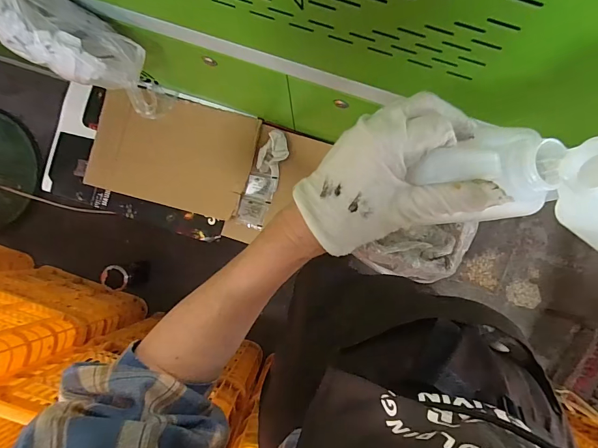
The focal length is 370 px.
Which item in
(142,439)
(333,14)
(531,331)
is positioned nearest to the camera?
(142,439)

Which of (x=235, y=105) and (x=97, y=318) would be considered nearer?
(x=235, y=105)

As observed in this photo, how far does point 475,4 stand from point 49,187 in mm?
1028

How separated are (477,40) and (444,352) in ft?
0.949

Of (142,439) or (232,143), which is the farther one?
(232,143)

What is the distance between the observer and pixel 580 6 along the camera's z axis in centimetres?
28.5

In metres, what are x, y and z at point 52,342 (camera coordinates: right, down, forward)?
(-0.577, 0.281, 0.862)

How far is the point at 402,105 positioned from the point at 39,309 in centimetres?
107.1

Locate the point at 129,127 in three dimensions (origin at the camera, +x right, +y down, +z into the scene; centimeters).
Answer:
(-41.5, -23.3, 93.5)

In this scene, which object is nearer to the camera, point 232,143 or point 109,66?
point 109,66

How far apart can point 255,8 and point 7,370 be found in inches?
31.89

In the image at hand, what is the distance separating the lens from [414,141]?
0.221 metres

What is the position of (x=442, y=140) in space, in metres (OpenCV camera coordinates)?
(0.086, -0.049, 0.224)

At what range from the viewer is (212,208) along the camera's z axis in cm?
101.6

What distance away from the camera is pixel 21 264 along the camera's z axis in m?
1.298

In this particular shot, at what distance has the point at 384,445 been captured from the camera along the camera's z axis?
0.198 meters

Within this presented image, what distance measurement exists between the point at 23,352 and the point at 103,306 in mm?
405

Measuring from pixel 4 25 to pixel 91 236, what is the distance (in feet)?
3.005

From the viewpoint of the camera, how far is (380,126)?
0.228m

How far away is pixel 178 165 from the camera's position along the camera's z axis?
98.1 cm

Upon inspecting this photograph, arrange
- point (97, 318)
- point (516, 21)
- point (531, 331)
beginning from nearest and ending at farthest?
point (516, 21) < point (97, 318) < point (531, 331)

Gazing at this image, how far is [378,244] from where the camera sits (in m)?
1.091

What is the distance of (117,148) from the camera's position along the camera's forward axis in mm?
934
